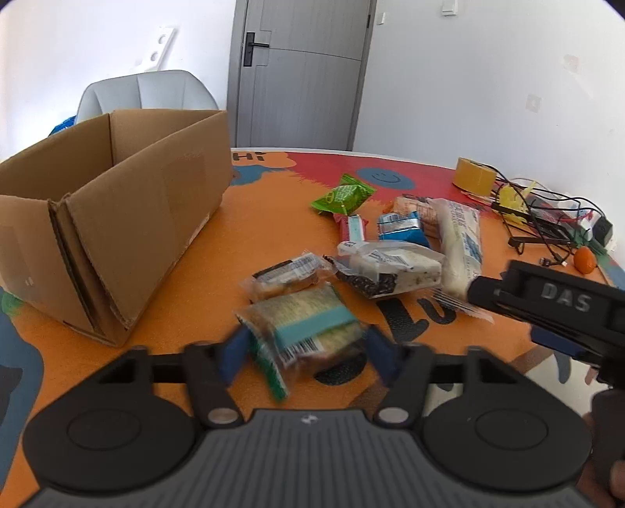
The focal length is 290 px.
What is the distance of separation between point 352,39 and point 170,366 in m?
1.950

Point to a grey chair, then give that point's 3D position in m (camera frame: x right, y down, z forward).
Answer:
(145, 94), at (-0.480, -0.492, 0.654)

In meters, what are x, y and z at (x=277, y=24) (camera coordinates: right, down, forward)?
(-0.174, -1.368, 1.265)

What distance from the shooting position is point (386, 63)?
1292 millimetres

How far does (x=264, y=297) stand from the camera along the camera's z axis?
6.62 inches

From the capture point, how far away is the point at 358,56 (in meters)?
1.479

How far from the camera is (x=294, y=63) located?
4.725 ft

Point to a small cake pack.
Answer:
[285,276]

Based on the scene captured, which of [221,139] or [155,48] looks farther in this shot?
[155,48]

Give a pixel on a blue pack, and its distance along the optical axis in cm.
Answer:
(402, 227), 24.0 cm

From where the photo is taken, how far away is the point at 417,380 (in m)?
0.073

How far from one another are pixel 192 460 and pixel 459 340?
0.181 m

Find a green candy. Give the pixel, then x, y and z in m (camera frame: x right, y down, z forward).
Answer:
(343, 195), at (0.034, -0.063, 0.276)

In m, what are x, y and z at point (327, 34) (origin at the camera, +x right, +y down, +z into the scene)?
(0.120, -1.362, 1.355)

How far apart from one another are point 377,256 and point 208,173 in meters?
0.143

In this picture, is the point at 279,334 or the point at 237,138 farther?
the point at 237,138

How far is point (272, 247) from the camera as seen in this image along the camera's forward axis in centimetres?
23.4

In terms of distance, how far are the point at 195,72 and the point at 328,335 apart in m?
1.778

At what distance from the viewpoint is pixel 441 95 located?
0.936 metres

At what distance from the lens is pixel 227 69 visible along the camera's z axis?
1.377 metres

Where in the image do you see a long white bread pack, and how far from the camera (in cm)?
(460, 242), 20.5 cm

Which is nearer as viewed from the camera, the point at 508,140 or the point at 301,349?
the point at 301,349

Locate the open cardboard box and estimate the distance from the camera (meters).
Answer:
(117, 219), 0.115 meters
